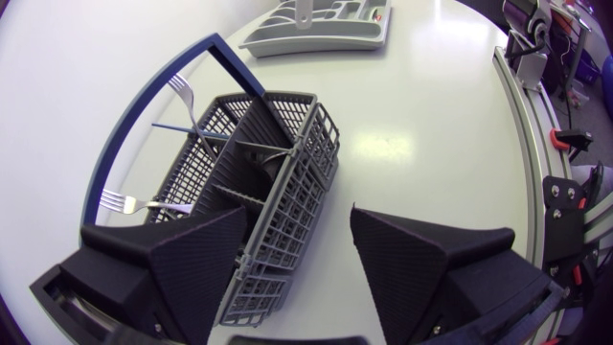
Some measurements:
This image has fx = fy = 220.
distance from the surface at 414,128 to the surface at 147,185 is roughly 59.7 centimetres
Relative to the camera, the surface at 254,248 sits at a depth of 17.8 centimetres.
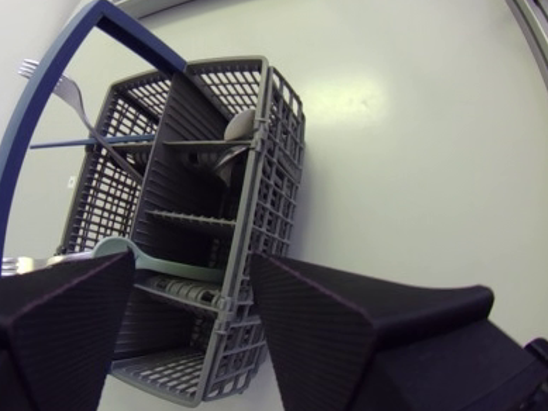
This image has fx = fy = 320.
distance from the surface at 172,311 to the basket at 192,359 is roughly 4.2 centimetres
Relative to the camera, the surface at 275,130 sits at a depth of 19.8 centimetres.
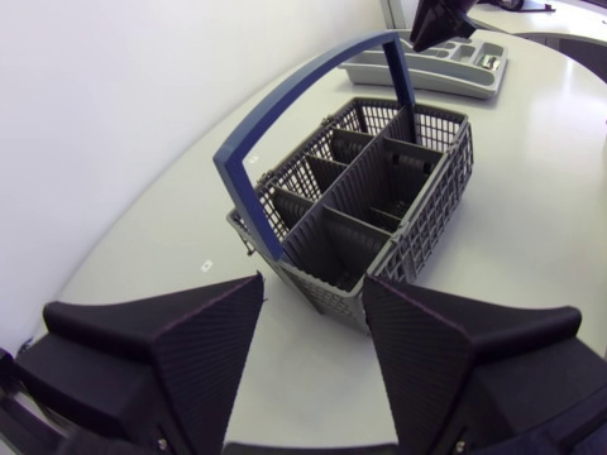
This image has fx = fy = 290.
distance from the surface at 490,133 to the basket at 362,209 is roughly 28.4 centimetres
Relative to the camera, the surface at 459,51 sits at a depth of 49.6 centimetres.
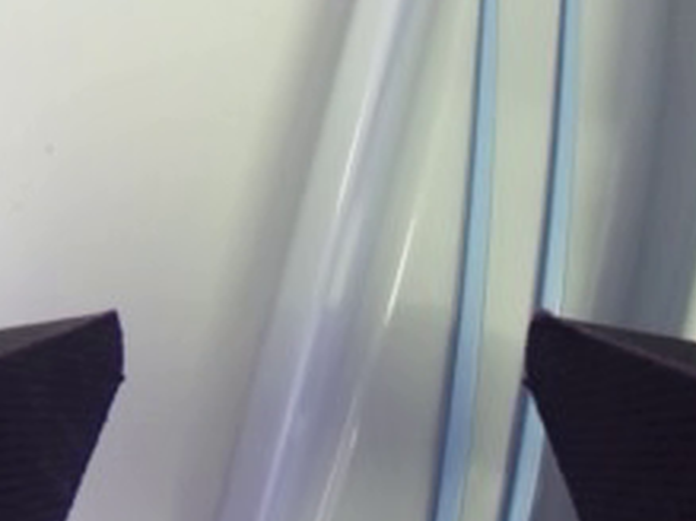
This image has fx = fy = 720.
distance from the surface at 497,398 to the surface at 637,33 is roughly 10.9 centimetres
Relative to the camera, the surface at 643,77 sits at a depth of 18.5 centimetres.
